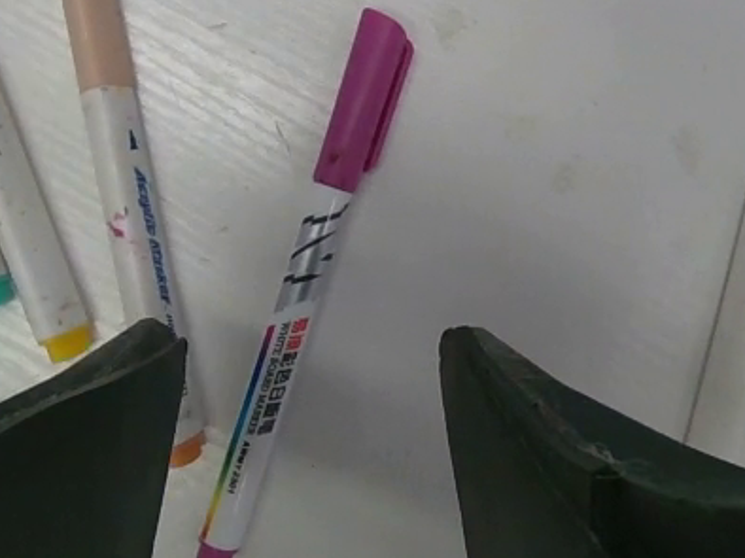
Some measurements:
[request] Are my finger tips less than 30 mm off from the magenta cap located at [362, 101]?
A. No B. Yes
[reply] A.
